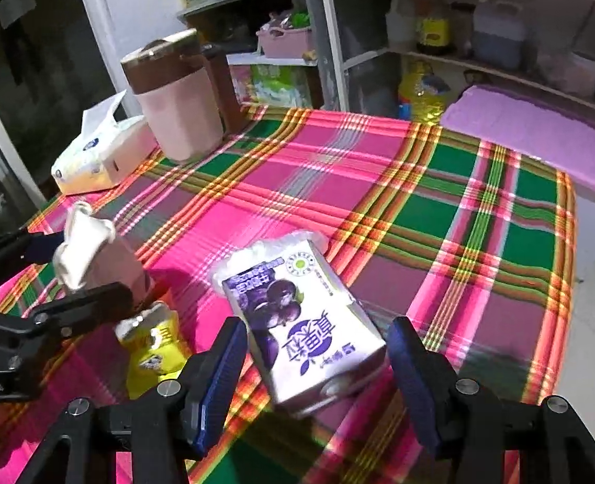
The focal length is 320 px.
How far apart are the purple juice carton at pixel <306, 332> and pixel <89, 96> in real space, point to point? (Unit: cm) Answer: Around 268.3 cm.
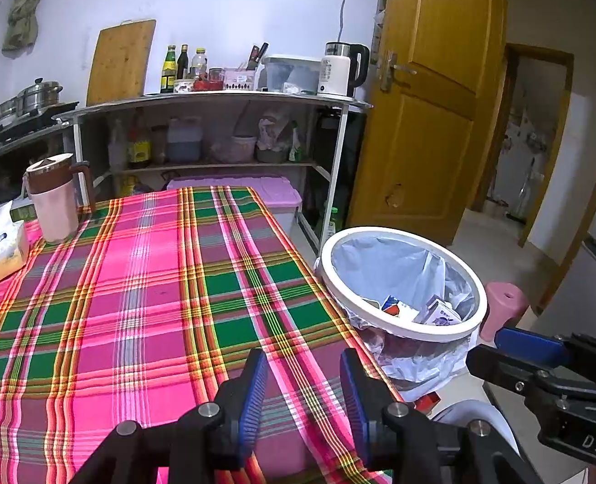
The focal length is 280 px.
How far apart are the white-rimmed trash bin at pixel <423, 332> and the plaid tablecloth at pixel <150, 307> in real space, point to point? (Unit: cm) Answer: Around 28.7 cm.
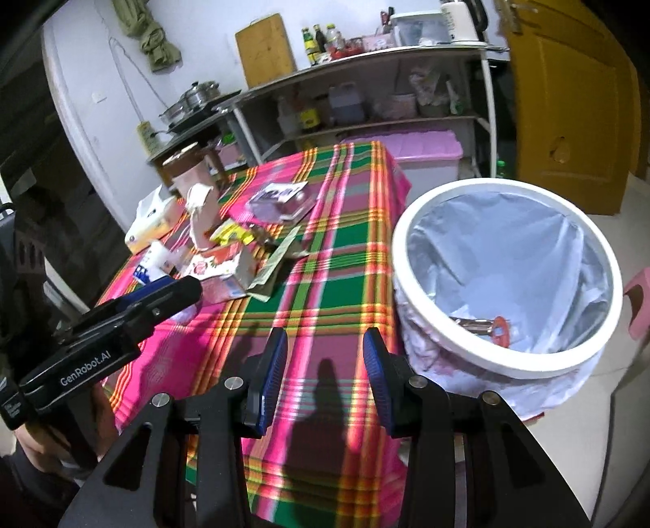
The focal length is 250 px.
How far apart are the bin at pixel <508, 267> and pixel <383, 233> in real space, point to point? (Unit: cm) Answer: Around 19.2 cm.
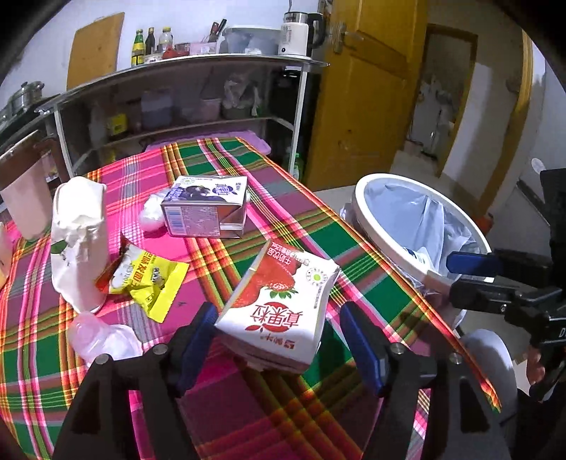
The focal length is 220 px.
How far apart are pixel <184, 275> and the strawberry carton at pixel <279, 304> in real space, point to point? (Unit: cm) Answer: Around 8.6 cm.
